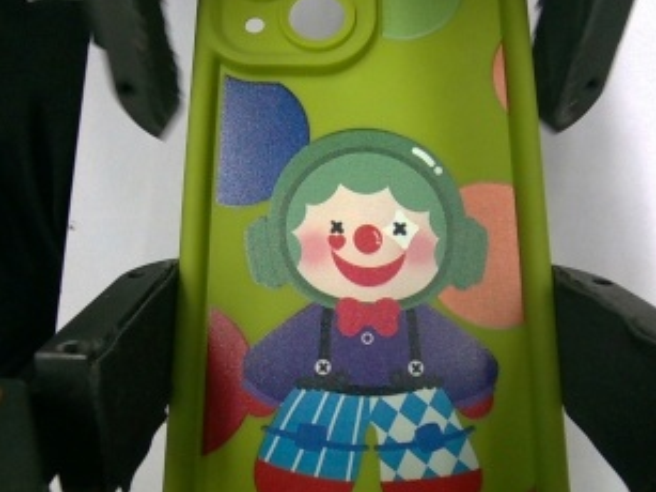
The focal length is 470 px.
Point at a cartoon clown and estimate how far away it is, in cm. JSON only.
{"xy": [368, 364], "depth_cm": 7.9}
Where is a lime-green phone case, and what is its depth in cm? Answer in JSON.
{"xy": [366, 396], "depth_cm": 7.8}
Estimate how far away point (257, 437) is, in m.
0.077
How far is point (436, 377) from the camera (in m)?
0.079
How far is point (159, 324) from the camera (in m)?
0.074
